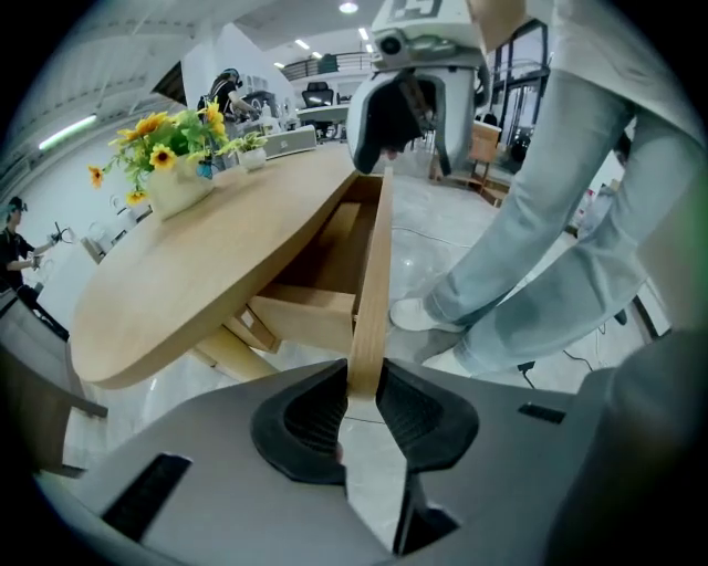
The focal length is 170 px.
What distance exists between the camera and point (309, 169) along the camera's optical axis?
0.766 ft

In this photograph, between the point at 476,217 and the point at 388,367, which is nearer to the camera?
the point at 388,367

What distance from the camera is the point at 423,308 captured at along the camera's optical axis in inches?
20.59

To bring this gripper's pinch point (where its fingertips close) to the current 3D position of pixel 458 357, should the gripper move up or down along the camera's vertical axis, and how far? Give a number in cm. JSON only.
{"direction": "down", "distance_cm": 15.5}

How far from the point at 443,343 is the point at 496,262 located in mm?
310

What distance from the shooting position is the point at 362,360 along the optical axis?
0.084 meters

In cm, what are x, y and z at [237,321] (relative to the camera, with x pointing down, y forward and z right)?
(3.3, 11.5, -9.8)

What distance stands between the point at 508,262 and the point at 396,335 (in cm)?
37.8

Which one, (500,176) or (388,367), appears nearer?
(388,367)

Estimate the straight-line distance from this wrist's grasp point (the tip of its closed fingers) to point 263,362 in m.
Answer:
0.151

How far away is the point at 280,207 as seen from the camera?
12.9 centimetres

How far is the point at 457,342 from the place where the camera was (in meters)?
0.498

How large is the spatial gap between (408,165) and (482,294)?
2043 mm

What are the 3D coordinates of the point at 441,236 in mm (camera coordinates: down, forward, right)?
(-265, 908, 494)

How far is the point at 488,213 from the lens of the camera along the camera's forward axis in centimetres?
119.7

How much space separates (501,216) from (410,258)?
489mm

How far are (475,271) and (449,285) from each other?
0.089 metres

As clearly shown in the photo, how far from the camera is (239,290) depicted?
0.074 metres

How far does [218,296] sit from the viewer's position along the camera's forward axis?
0.065m

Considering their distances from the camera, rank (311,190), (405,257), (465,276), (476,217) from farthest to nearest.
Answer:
(476,217), (405,257), (465,276), (311,190)

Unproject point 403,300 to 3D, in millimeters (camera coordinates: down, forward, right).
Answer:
(67, 562, 155)

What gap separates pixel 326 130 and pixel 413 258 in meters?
2.530

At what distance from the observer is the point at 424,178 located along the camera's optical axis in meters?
1.816

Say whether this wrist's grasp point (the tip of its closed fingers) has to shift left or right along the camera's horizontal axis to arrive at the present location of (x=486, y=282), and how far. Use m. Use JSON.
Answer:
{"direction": "right", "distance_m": 0.309}

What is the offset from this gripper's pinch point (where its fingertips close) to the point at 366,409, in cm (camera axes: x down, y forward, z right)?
(28.9, 26.6, 1.4)

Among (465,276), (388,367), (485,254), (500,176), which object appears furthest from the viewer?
(500,176)
